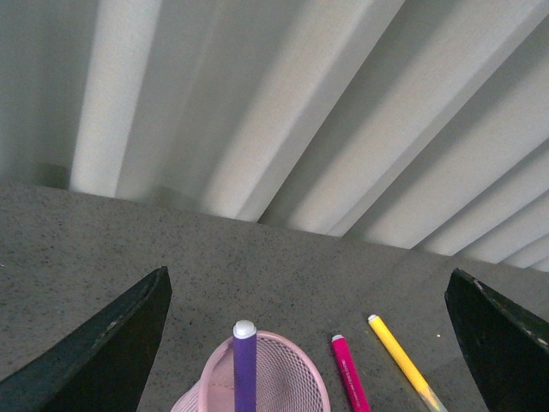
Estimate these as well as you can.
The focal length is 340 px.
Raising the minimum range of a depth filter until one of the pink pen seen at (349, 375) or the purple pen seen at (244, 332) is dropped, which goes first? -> the purple pen
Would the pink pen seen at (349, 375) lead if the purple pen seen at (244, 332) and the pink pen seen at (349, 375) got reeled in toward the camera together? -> no
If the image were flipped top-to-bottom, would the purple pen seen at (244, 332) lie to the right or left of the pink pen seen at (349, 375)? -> left
